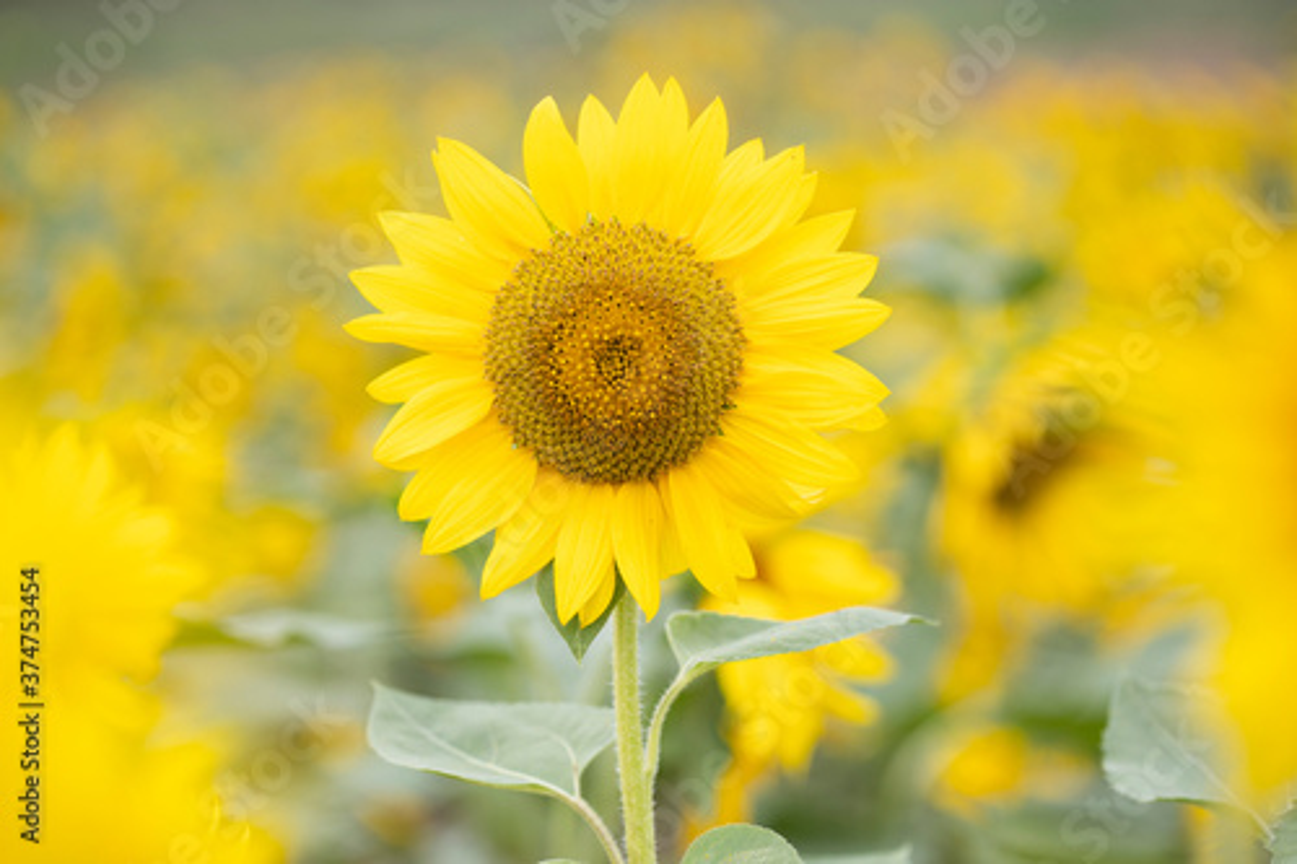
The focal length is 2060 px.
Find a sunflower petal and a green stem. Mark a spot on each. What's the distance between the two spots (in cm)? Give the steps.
Sunflower petal: at (810, 387), depth ≈ 58.3 cm
Green stem: at (660, 722), depth ≈ 58.4 cm
Difference across the image ≈ 10.4 cm
Depth difference = 58.4 - 58.3 = 0.1 cm
Total distance = √(difference across the image² + depth difference²) = √(10.4² + 0.1²) = 10.4 cm
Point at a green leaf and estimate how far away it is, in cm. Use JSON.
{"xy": [753, 644], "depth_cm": 56.3}
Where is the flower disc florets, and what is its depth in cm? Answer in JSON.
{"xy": [613, 354], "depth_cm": 59.6}
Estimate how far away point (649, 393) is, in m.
0.590
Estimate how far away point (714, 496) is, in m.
0.586
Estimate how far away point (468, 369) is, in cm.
59.9
